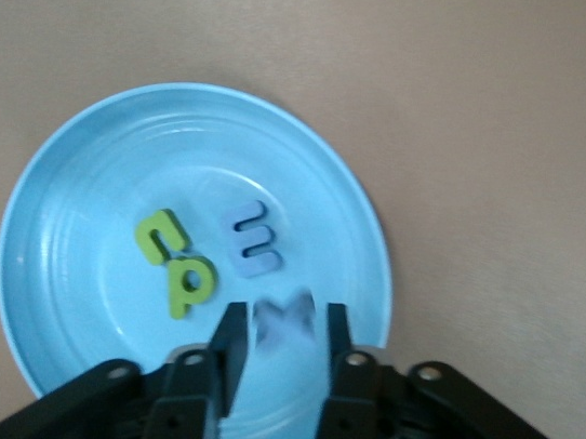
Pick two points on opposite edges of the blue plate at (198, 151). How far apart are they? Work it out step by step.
Physical size ≈ 19.6 cm
Edges: (6, 212), (390, 301)
Size in pixels = √((390 - 6)² + (301 - 212)²) = 394 px
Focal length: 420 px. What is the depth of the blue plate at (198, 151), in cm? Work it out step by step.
Distance from the camera = focal length · physical size / size in pixels = 420 · 19.6 / 394 = 20.9 cm
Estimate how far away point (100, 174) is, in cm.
21.9
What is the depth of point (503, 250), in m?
0.213
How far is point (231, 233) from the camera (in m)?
0.218
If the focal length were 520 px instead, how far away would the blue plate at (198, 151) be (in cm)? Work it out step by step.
Distance from the camera = focal length · physical size / size in pixels = 520 · 19.6 / 394 = 25.9 cm
